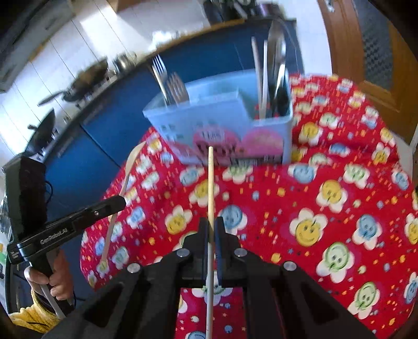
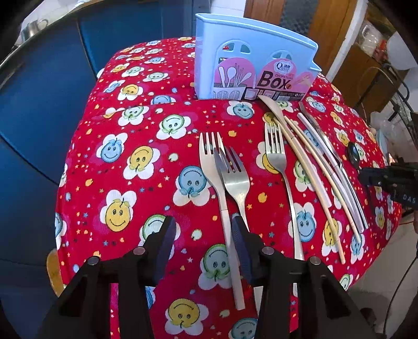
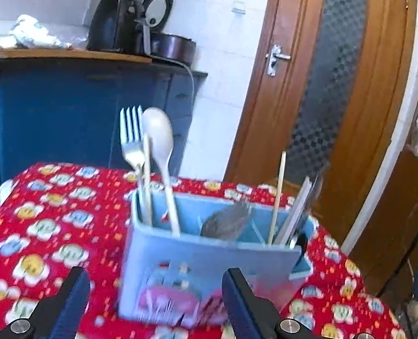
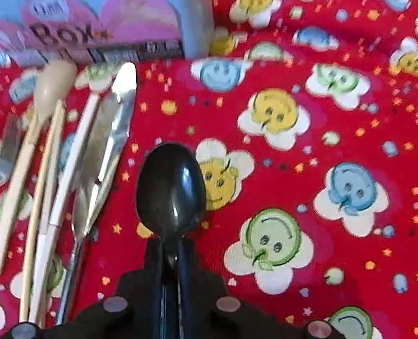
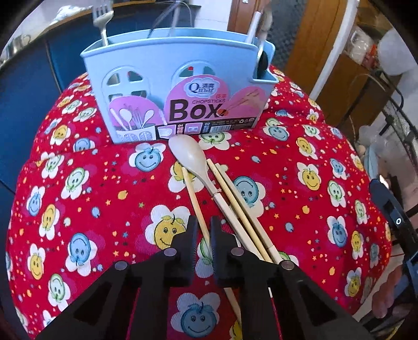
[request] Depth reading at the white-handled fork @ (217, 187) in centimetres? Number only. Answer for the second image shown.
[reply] 14
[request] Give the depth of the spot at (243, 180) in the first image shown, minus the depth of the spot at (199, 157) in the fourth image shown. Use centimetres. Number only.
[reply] 4
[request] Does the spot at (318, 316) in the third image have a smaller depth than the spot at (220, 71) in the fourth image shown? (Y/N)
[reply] N
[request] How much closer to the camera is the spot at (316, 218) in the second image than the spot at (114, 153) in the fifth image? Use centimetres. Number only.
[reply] 2
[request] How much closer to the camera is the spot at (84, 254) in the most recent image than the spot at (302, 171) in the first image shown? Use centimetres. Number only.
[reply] 7
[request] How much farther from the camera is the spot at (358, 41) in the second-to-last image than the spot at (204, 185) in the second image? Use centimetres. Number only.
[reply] 5
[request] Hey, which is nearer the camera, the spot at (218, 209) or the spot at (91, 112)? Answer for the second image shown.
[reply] spot at (218, 209)
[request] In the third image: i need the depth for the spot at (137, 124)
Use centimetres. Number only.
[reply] 25
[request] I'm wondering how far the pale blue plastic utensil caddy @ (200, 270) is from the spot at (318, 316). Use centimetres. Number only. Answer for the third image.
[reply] 19
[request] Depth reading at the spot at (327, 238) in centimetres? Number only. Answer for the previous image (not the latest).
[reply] 13
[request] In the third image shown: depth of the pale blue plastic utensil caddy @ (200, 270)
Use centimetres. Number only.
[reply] 20
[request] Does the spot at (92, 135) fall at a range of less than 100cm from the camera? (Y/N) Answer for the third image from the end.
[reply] Y
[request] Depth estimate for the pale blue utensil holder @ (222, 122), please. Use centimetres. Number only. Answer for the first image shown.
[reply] 17
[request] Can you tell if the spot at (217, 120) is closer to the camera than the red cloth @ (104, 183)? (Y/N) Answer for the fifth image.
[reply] N
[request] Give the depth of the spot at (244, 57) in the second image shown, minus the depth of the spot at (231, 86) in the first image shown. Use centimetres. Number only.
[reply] -5
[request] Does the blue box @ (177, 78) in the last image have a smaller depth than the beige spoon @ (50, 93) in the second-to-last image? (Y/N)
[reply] Y
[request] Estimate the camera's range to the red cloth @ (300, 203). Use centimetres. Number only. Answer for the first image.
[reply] 15
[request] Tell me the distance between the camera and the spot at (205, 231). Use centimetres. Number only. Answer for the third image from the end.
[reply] 21
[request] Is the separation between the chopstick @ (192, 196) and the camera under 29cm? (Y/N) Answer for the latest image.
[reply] Y
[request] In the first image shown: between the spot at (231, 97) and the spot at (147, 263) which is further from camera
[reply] spot at (147, 263)
